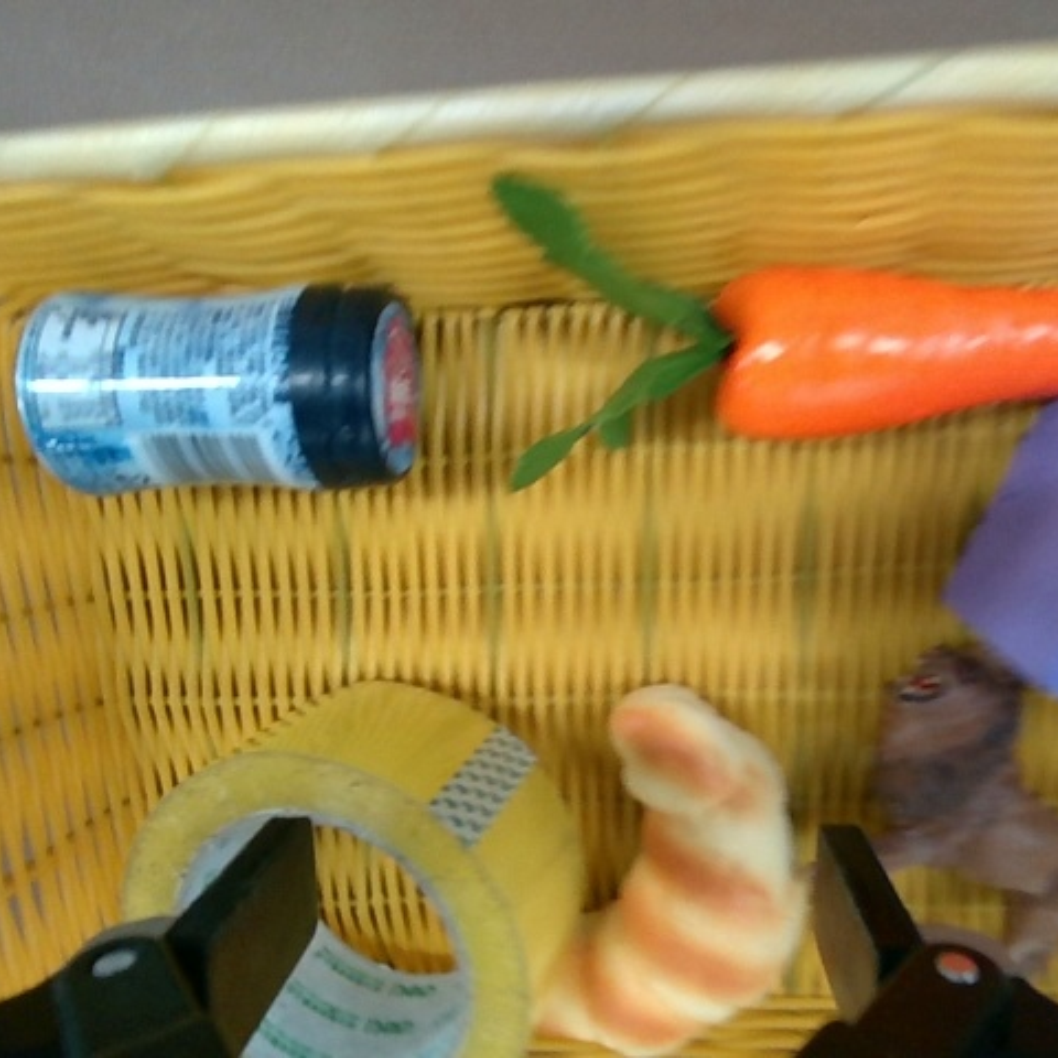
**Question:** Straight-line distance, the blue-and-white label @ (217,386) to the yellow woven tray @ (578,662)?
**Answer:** ~12.0 centimetres

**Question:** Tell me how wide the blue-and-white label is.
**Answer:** ~5.8 centimetres

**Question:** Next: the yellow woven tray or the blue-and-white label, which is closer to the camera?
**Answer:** The blue-and-white label

